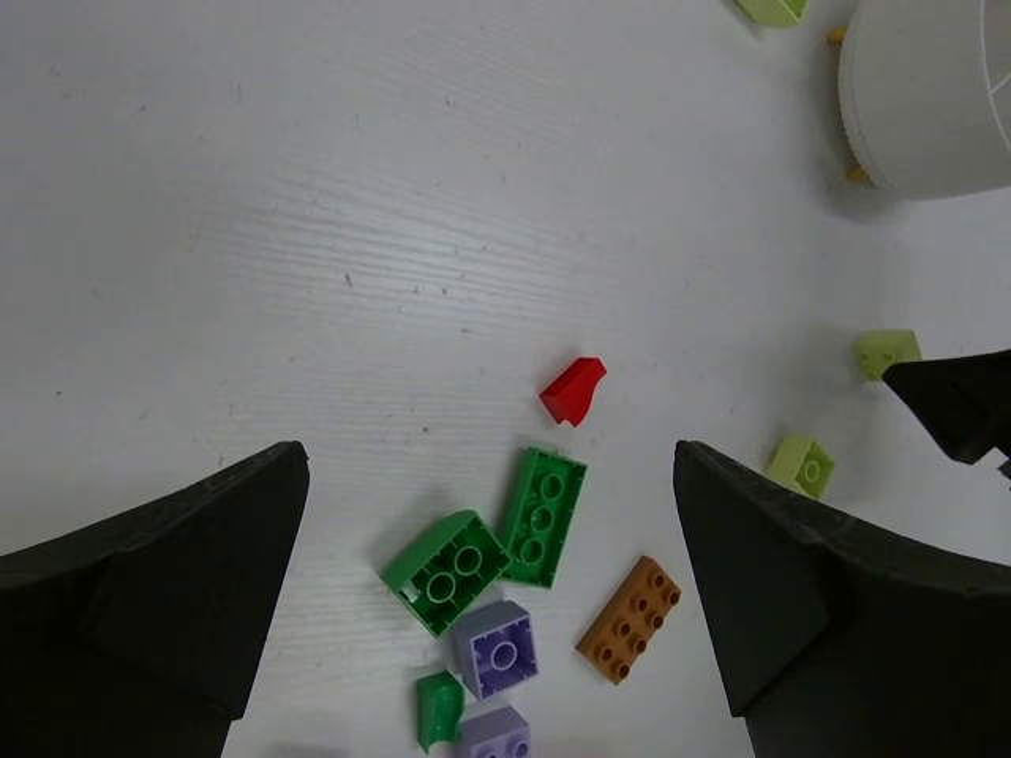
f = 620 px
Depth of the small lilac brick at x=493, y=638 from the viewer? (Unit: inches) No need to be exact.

11

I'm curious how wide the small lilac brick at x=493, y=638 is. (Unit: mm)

36

